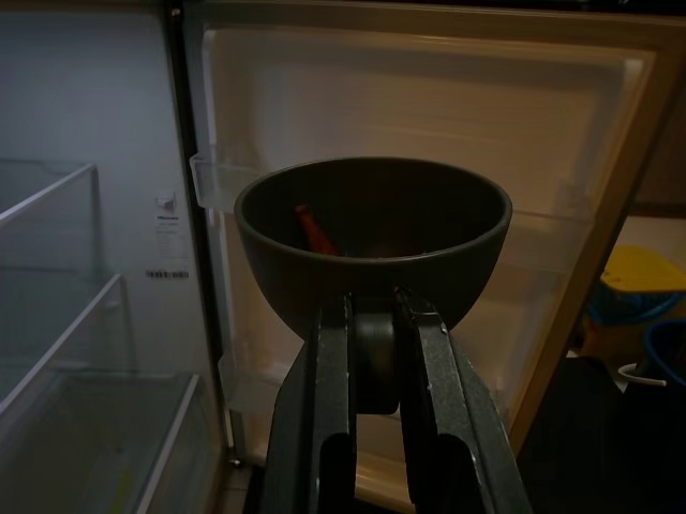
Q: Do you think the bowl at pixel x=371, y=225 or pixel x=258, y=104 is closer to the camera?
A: The bowl at pixel x=371, y=225.
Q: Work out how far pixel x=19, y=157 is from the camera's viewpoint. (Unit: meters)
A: 0.552 m.
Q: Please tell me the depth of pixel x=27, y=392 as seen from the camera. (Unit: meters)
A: 0.507 m.
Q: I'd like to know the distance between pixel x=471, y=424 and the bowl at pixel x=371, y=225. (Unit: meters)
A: 0.131 m.
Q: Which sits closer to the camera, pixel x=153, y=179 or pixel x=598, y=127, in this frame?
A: Pixel x=598, y=127.
